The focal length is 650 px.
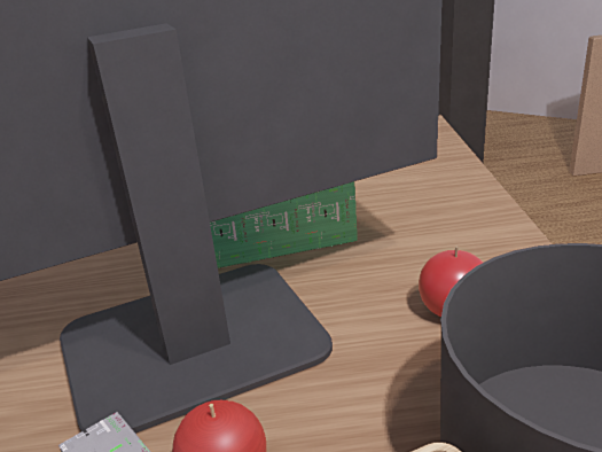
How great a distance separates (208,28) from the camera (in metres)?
0.47

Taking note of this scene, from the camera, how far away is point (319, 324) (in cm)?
58.0

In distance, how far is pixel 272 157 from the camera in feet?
1.76

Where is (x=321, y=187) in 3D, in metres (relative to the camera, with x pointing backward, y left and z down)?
(-0.569, -0.018, -0.034)

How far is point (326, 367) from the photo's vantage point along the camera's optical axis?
543 millimetres

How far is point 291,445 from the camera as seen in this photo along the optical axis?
0.47 m

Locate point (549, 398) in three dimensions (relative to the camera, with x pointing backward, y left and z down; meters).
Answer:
(-0.488, -0.189, 0.131)

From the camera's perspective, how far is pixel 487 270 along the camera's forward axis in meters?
0.46

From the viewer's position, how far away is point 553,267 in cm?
47.7

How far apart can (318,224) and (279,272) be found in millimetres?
69

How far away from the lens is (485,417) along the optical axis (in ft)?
1.15

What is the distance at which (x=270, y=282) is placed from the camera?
0.64 meters

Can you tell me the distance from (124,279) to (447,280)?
0.34 meters

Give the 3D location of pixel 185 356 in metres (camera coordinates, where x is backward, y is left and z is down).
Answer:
(-0.549, 0.099, 0.112)
